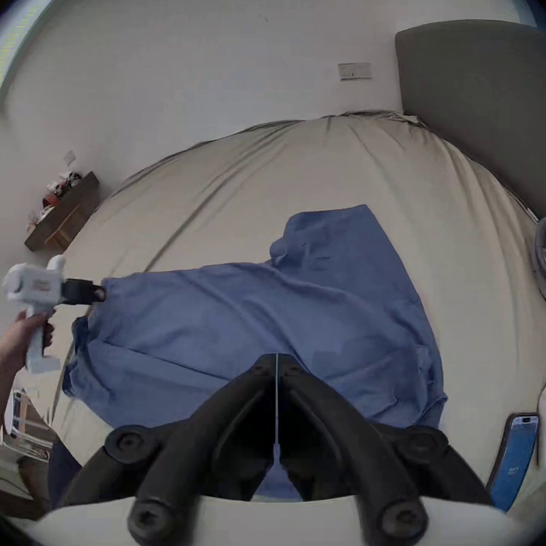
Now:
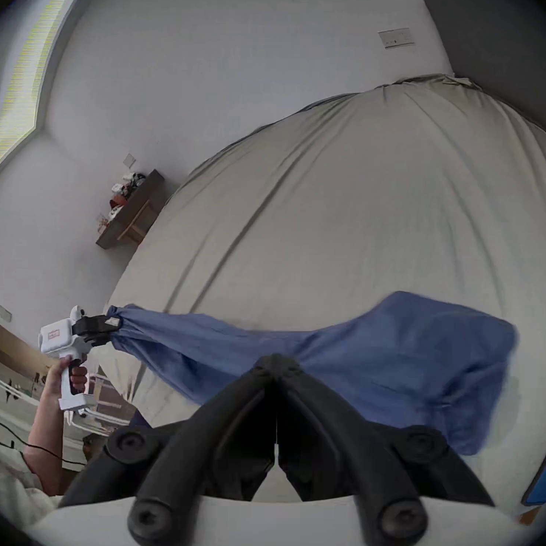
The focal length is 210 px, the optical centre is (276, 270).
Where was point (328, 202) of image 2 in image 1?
[248, 227]
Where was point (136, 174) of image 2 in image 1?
[72, 174]
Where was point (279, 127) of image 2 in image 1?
[219, 144]
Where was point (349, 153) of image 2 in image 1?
[279, 178]
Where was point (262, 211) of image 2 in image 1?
[183, 230]
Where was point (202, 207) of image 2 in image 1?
[128, 219]
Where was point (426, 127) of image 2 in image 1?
[361, 158]
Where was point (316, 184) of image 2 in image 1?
[239, 207]
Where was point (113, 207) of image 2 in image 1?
[45, 206]
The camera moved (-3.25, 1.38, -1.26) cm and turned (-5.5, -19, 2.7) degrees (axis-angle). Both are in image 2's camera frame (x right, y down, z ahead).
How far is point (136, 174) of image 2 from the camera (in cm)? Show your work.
In image 1: (72, 174)
Lens distortion: too large to triangulate
Depth ≈ 154.6 cm
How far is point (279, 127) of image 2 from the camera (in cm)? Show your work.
In image 1: (219, 144)
Lens distortion: too large to triangulate
Depth ≈ 96.9 cm
